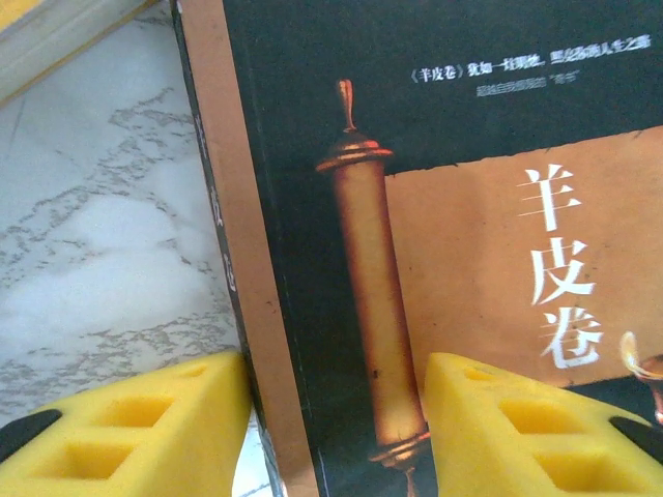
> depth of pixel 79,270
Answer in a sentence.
The distance between the lens and pixel 79,270 is 77 mm.
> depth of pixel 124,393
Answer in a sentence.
The distance between the lens and pixel 124,393 is 70 mm.
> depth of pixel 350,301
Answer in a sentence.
The distance between the lens and pixel 350,301 is 85 mm.
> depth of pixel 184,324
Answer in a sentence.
The distance between the lens and pixel 184,324 is 85 mm.
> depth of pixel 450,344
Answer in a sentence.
The distance between the lens and pixel 450,344 is 92 mm.
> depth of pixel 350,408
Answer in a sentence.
The distance between the lens and pixel 350,408 is 88 mm.
